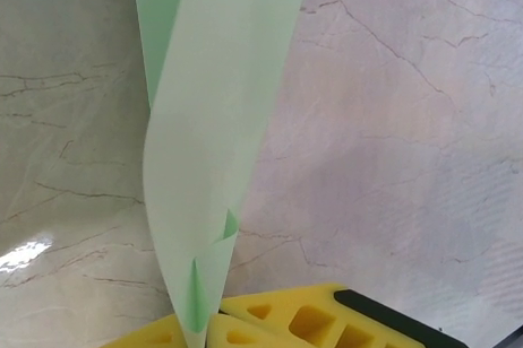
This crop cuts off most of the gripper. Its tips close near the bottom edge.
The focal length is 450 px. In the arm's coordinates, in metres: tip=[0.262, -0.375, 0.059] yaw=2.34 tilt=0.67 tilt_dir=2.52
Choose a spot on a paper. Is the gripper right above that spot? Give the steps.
Paper: at (231, 29)
Where the gripper would land: (109, 259)
Error right in the picture ≈ 0.038 m
Error up in the picture ≈ 0.059 m
Picture right, in the arm's axes = (cos(yaw), sin(yaw)) = (cos(2.34), sin(2.34)) = (-0.696, 0.718)
Picture up, in the arm's axes = (-sin(yaw), cos(yaw)) = (-0.718, -0.696)
Move = error right × picture right + error up × picture up = 0.038 × (-0.696, 0.718) + 0.059 × (-0.718, -0.696) = (-0.069, -0.014) m
Goal = tip + move = (0.262, -0.375) + (-0.069, -0.014) = (0.193, -0.389) m
Distance to move = √((-0.069)² + (-0.014)²) = 0.070 m
Lined up (within 0.02 m)? 0.070 ≥ 0.02, so no
